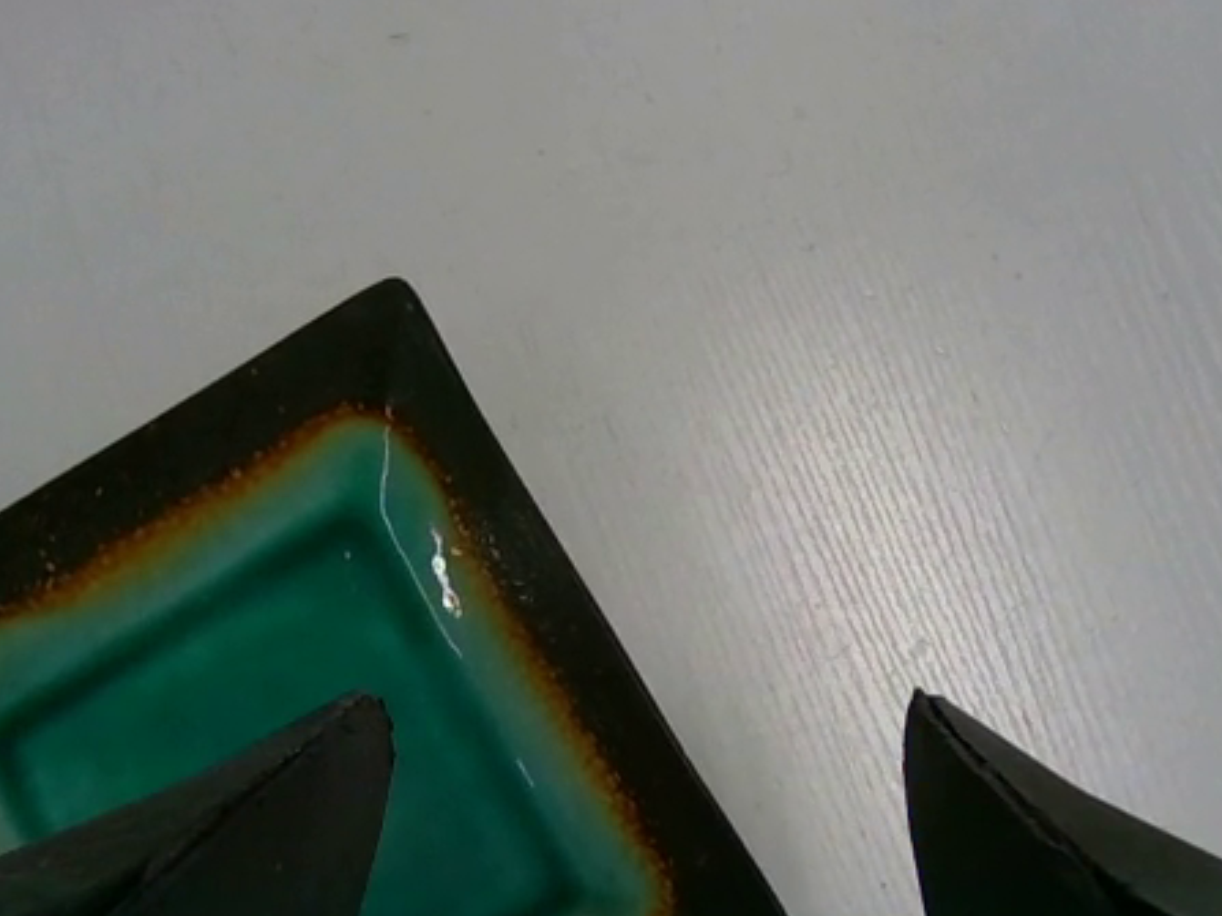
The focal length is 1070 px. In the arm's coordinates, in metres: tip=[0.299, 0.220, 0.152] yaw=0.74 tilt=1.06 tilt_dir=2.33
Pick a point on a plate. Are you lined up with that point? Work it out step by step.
Plate: pixel (321, 531)
Going straight down, the gripper lands at: (678, 749)
Error right in the image ≈ -0.096 m
Error up in the image ≈ 0.057 m
Image right, in the arm's axes = (cos(yaw), sin(yaw)) = (cos(0.74), sin(0.74)) = (0.738, 0.674)
Image up, in the arm's axes = (-sin(yaw), cos(yaw)) = (-0.674, 0.738)
Move = error right × image right + error up × image up = -0.096 × (0.738, 0.674) + 0.057 × (-0.674, 0.738) = (-0.109, -0.023) m
Target = tip + move = (0.299, 0.220) + (-0.109, -0.023) = (0.190, 0.197) m
Distance to move = √((-0.109)² + (-0.023)²) = 0.111 m
Lined up (within 0.02 m)? 0.111 ≥ 0.02, so no
